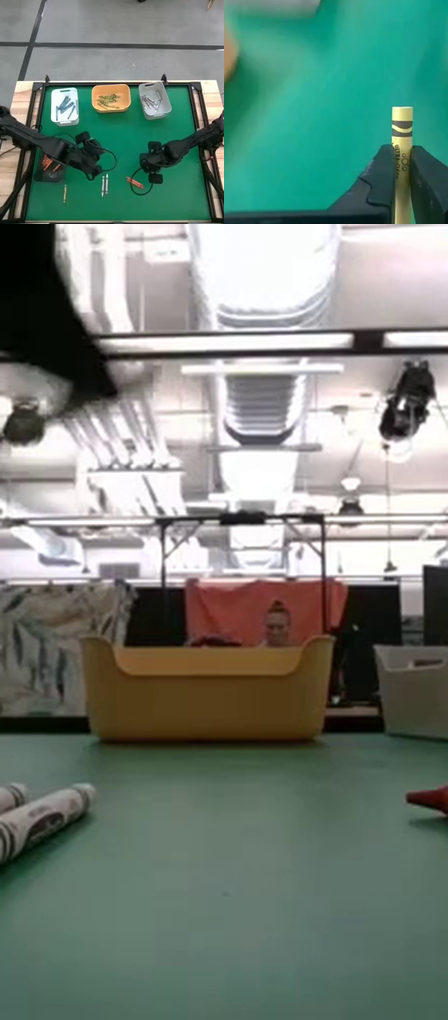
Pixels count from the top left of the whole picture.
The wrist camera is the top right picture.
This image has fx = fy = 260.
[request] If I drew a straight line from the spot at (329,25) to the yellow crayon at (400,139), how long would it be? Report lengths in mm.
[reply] ~319 mm
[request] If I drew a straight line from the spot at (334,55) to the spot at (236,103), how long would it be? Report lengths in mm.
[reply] ~137 mm
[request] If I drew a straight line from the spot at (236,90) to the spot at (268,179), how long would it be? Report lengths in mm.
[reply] ~133 mm
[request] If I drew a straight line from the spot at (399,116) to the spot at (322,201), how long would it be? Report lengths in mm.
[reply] ~189 mm
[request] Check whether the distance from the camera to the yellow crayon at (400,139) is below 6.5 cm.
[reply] no
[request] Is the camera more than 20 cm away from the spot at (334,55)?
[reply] yes
